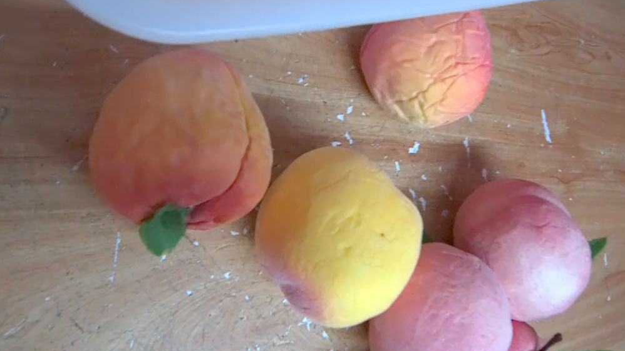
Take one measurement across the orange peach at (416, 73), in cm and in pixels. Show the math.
Physical size ≈ 6.7 cm
Edges: (366, 80), (492, 63)
Size in the image = sqrt((492 - 366)^2 + (80 - 63)^2) = 127 px
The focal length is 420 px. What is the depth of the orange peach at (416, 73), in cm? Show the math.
Depth = focal length * physical size / size in the image = 420 * 6.7 / 127 = 22.2 cm
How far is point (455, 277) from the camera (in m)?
0.21
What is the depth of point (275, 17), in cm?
12.5
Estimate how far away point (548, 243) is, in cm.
23.5
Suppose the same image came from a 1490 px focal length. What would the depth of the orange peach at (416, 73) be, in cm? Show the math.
Depth = focal length * physical size / size in the image = 1490 * 6.7 / 127 = 78.6 cm
